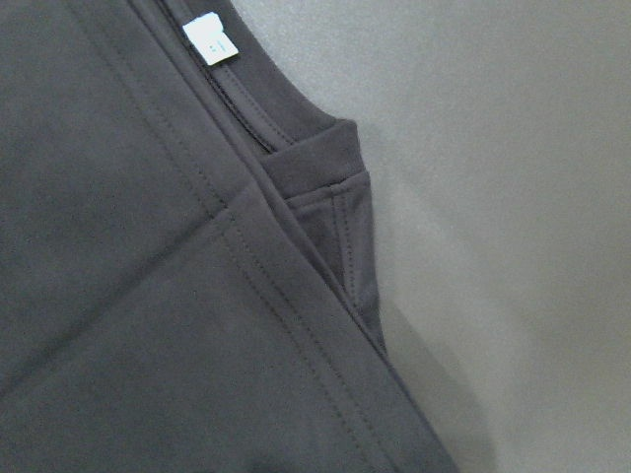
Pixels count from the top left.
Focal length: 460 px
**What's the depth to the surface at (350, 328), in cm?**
15.4 cm.

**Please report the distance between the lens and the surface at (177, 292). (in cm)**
15.7 cm.

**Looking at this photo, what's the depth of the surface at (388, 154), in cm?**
16.4 cm.

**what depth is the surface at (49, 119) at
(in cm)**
16.4 cm.

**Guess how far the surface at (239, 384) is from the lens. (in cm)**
15.4 cm.

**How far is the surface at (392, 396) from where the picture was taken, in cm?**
15.3 cm.

